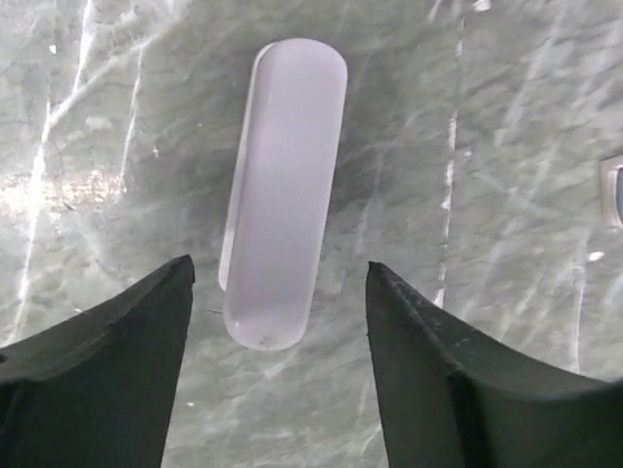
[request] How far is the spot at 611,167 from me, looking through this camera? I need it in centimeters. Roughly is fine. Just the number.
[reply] 24
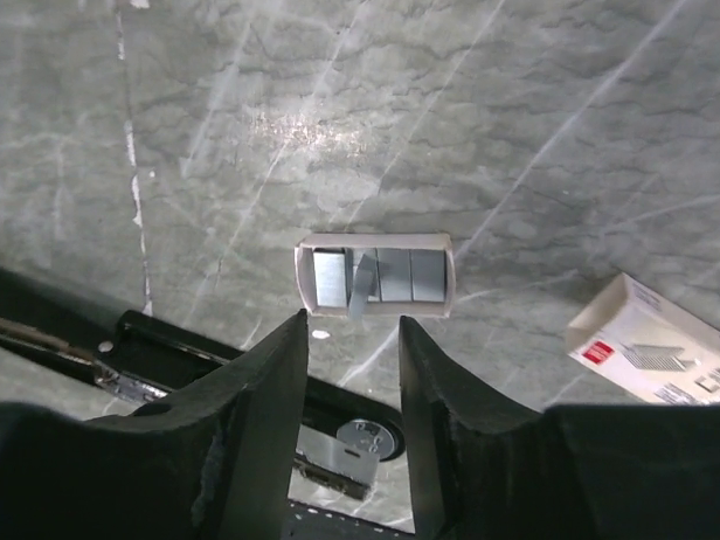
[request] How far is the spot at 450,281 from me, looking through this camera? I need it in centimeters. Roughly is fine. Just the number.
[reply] 17
